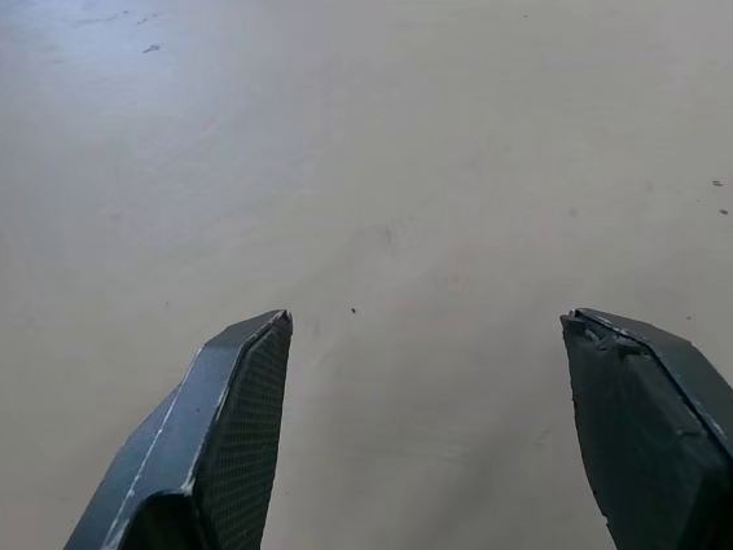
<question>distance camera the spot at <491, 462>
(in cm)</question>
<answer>It's roughly 10.3 cm from the lens.</answer>
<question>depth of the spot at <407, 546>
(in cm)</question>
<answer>It's 9.6 cm away.</answer>
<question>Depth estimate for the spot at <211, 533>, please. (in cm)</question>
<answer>I'd say 6.0 cm.</answer>
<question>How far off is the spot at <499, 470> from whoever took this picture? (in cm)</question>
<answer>That's 10.1 cm.</answer>
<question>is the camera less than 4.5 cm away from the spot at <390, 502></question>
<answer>no</answer>
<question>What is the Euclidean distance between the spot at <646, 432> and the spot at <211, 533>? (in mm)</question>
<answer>My estimate is 57 mm.</answer>
